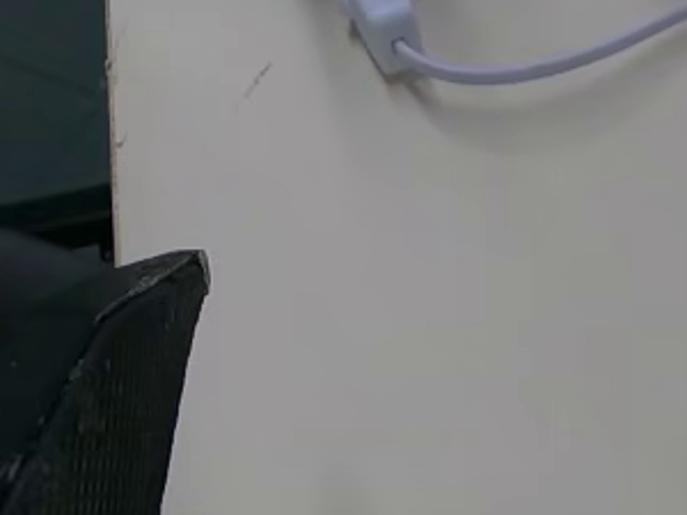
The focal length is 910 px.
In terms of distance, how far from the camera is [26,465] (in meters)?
0.064

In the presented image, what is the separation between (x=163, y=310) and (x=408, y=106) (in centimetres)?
18.8

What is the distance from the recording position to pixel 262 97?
0.897ft

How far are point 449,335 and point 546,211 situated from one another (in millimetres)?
47

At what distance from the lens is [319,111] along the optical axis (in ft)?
0.884

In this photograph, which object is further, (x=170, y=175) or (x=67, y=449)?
(x=170, y=175)

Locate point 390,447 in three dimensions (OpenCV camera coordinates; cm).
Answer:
(1.2, 4.4, 21.6)

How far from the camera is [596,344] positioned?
226 mm

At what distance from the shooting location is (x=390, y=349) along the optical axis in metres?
0.229

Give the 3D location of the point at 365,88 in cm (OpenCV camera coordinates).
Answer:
(0.7, -5.2, 27.4)

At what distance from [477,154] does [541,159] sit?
0.061ft

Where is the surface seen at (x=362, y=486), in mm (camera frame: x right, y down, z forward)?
(5, 52, 212)

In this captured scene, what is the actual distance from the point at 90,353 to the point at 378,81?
0.211 m

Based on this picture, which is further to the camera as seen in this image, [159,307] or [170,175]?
[170,175]

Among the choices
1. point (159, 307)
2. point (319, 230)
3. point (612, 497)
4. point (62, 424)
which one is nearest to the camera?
point (62, 424)

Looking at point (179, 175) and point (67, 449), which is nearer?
point (67, 449)

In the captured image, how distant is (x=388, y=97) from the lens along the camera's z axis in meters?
0.271

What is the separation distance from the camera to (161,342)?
0.301 ft

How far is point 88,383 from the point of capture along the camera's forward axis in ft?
0.243

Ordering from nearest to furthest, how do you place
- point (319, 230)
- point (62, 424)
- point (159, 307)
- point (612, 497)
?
point (62, 424) < point (159, 307) < point (612, 497) < point (319, 230)

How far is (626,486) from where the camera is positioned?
20.8 cm

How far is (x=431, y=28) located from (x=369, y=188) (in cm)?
6.6

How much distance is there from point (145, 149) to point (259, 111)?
0.035 metres
